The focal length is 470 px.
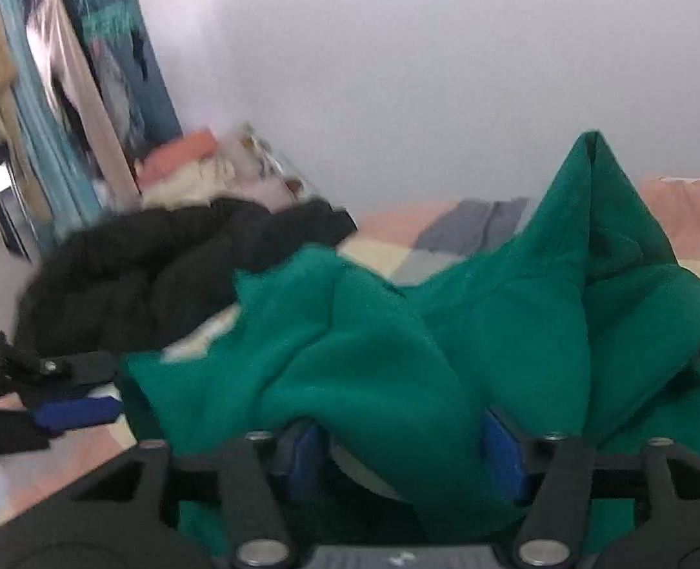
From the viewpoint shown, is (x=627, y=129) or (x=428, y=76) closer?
(x=627, y=129)

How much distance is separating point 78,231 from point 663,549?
883 millimetres

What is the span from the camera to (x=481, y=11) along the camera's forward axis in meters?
1.332

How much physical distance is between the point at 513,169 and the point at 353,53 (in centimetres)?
72.5

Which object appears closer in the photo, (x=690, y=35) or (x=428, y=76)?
(x=690, y=35)

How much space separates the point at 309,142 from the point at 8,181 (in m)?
1.235

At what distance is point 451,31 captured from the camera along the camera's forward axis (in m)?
1.425

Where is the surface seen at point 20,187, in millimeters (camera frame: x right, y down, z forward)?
(-1150, -343, 1352)

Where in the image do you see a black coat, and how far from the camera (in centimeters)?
[159, 282], 70.1 centimeters

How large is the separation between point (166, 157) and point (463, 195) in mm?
1225

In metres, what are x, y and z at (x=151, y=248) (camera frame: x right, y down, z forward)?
(-0.353, -0.066, 0.800)

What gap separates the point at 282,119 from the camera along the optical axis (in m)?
1.939

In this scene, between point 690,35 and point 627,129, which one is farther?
point 627,129

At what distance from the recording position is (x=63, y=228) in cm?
147.4

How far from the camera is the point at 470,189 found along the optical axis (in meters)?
1.698

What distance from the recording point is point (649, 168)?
1284mm

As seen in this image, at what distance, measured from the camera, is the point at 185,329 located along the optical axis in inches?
26.68

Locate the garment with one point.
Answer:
(495, 315)

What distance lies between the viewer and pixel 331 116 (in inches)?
71.73
